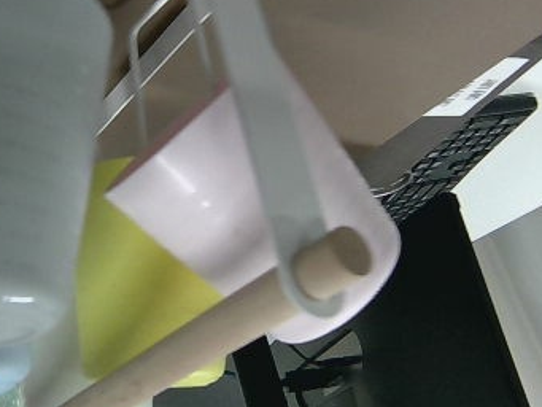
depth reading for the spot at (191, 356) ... 20.7 centimeters
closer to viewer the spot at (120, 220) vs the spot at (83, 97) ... the spot at (83, 97)
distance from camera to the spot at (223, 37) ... 20.0 centimeters
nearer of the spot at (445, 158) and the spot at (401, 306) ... the spot at (401, 306)
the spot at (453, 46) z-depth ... 44.4 centimeters
